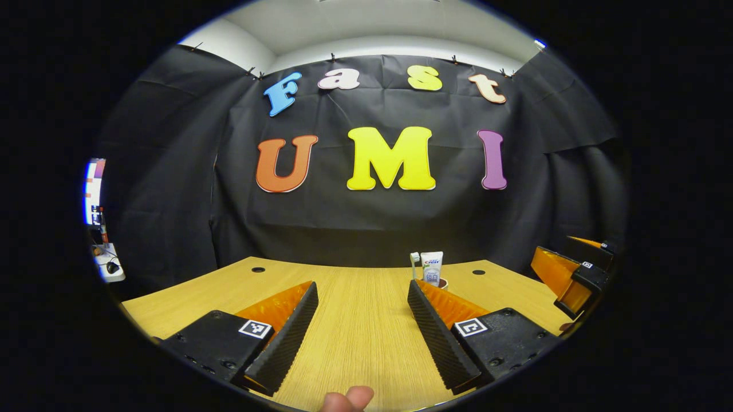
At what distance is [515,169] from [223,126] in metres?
1.096

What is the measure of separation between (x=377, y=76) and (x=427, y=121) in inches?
10.41

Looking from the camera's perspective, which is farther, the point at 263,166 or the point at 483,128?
the point at 263,166

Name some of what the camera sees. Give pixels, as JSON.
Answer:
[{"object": "cluttered side table", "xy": [106, 266]}, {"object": "wooden desk", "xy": [355, 320]}]

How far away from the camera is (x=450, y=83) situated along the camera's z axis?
15.82 inches

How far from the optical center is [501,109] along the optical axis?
396mm

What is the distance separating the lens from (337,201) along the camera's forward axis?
1.676ft

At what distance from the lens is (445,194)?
0.477 metres

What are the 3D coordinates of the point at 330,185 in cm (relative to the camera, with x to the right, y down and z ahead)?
(-9.7, -8.3, 51.2)

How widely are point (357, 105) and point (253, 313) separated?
0.607m

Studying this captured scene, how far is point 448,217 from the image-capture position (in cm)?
48.2

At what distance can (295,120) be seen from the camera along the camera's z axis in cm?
52.0

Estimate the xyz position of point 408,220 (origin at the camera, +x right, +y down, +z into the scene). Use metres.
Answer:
(0.119, 0.031, 0.495)

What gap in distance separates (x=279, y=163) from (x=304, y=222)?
0.757ft

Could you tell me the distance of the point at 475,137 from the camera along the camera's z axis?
1.420ft

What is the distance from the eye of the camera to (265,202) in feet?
1.714
